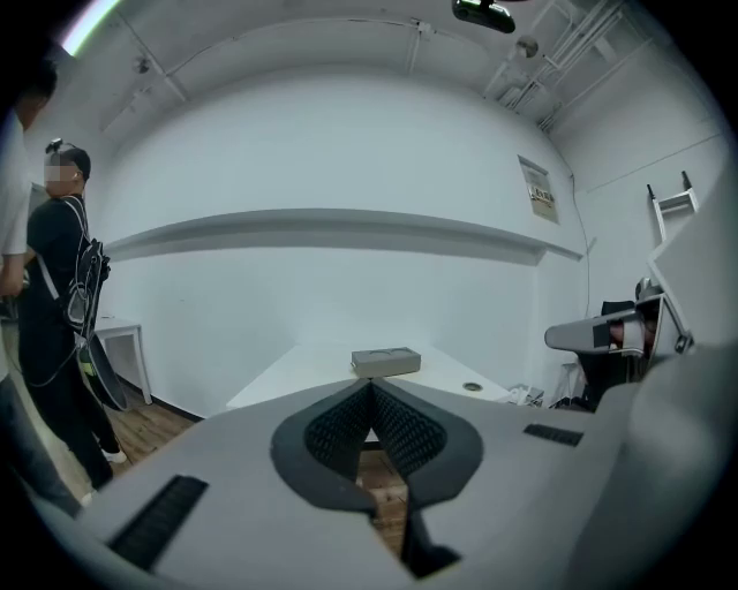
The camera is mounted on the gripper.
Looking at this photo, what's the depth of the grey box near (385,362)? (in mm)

596

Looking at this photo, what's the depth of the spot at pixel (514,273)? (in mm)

1068

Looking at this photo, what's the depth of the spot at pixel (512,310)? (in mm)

1065

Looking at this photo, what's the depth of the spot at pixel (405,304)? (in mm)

999

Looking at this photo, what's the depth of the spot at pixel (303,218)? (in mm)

911

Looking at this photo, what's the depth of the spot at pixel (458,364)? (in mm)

690

